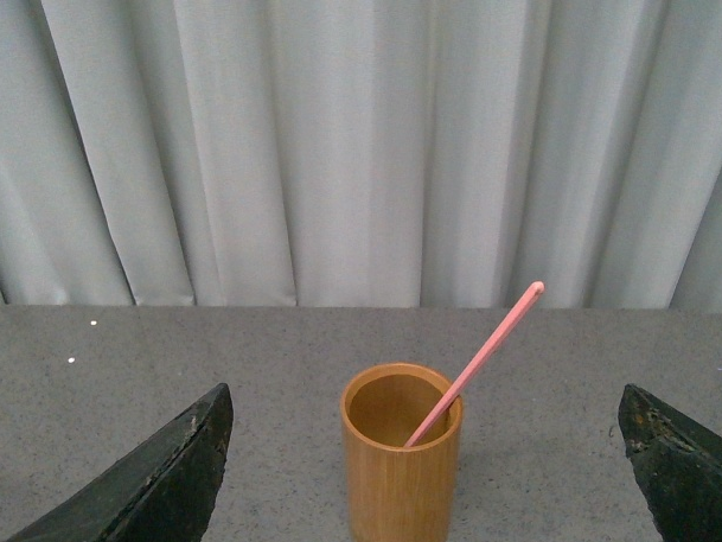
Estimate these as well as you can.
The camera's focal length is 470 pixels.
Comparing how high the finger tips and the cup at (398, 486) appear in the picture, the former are higher.
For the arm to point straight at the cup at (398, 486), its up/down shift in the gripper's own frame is 18.2 cm down.
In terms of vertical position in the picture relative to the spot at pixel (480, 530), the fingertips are further up.
